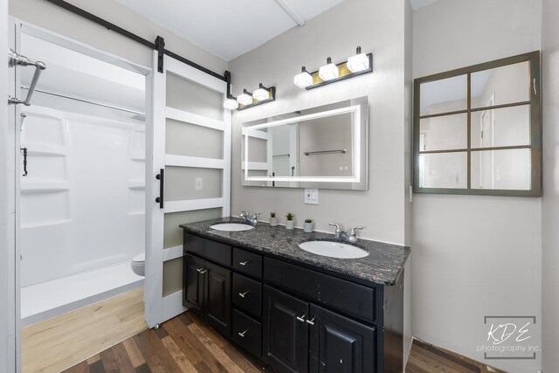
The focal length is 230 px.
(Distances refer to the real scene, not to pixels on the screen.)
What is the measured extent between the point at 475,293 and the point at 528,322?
0.90 ft

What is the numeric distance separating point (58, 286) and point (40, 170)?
4.14 ft

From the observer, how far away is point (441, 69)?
5.36 ft

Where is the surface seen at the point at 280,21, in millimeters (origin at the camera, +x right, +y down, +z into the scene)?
(11, -1344, 1911)

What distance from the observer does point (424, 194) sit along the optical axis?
1705 mm

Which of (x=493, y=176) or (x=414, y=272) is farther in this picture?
(x=414, y=272)

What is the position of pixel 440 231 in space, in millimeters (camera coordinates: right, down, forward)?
(1128, 318, 1644)

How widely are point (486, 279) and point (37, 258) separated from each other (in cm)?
404

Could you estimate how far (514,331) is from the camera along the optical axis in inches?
56.9

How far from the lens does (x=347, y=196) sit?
1675 mm

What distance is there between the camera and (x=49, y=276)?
2.55 m

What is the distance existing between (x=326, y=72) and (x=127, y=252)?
334cm

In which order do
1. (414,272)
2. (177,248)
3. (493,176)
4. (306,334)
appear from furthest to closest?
1. (177,248)
2. (414,272)
3. (493,176)
4. (306,334)

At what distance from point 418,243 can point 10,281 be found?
2.48 m

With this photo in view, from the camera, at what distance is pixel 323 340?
1.17 metres

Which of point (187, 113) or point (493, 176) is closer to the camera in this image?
point (493, 176)

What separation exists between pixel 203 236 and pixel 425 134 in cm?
183

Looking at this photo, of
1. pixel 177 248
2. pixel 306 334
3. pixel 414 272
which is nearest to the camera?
pixel 306 334

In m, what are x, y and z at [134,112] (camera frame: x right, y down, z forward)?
(-1.88, -0.97, 3.06)

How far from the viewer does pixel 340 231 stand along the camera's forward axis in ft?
5.30

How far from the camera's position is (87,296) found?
2.24 meters

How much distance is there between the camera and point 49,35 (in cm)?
141
